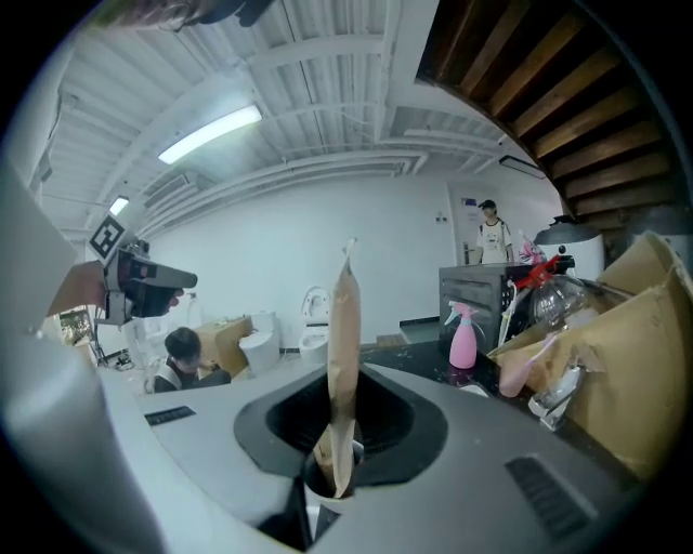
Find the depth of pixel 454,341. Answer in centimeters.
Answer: Approximately 45.0 centimeters.
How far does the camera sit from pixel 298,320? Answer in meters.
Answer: Approximately 2.337 meters.
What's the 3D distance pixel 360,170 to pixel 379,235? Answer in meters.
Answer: Approximately 0.970 meters.
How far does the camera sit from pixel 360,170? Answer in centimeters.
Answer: Approximately 202.8 centimeters.
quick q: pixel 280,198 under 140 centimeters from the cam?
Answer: No.
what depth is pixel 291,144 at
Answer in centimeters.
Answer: Approximately 170.2 centimeters.
